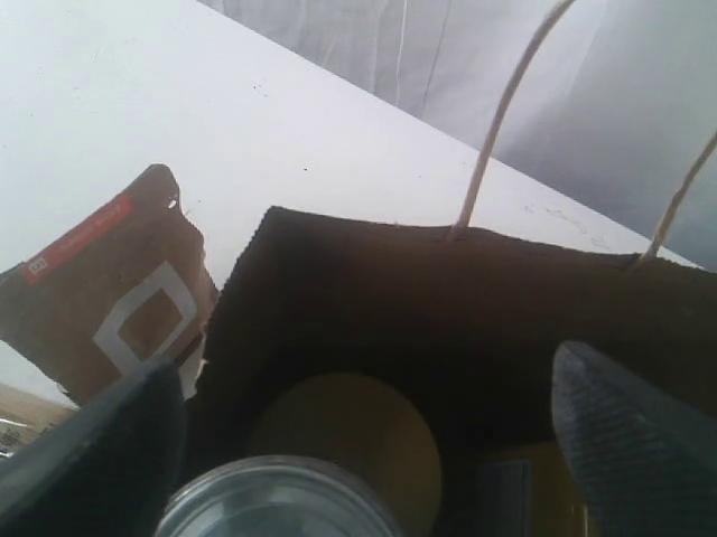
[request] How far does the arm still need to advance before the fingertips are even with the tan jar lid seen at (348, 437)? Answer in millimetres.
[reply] ~110 millimetres
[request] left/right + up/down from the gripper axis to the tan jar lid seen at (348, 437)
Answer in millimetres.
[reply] left: 4 millimetres, then down: 101 millimetres
